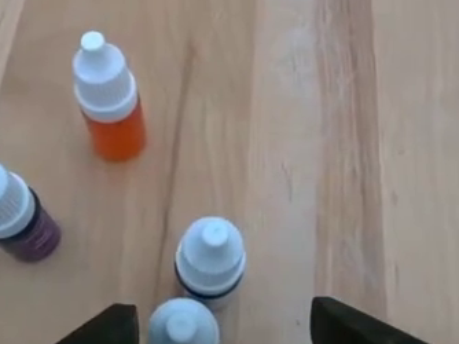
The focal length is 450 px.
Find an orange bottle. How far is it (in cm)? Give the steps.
Pixel: (109, 106)
Edge pixels: (80, 106), (136, 86)
Size in pixels = √((136 - 80)² + (106 - 86)²) = 59 px
Real size ≈ 1.7 cm
Distance = focal length · real size / size in pixels = 450 · 1.7 / 59 = 13.0 cm
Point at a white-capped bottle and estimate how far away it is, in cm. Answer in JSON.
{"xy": [182, 335], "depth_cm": 10.5}
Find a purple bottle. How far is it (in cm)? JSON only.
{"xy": [6, 212], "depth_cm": 11.4}
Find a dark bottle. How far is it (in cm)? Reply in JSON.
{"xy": [210, 259], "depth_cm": 10.4}
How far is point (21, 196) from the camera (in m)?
0.117
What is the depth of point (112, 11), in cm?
17.7
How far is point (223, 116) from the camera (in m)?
0.162
